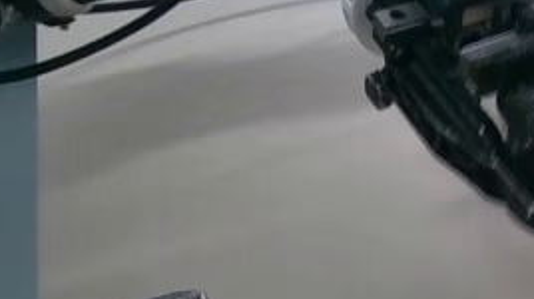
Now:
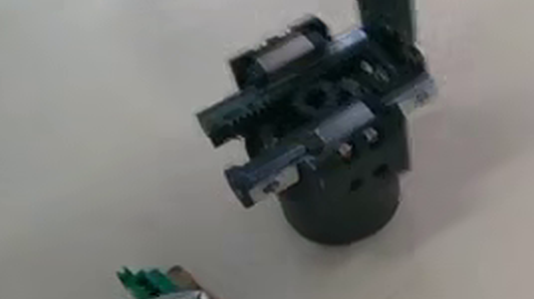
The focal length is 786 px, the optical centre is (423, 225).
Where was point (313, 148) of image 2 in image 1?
moved
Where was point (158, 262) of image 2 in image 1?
out of view
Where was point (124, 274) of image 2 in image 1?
out of view
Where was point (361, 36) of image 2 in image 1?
moved
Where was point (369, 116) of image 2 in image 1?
moved
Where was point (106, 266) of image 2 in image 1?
out of view
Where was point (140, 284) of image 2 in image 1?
out of view
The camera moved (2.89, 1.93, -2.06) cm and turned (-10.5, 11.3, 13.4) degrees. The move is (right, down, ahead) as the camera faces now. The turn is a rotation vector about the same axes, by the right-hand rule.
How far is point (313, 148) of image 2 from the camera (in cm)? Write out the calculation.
In image 1: it moved, so can't triangulate
Depth by eye ≈ 24.8 cm
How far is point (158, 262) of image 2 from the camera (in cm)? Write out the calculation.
In image 1: out of view, so can't triangulate
Depth by eye ≈ 29.0 cm
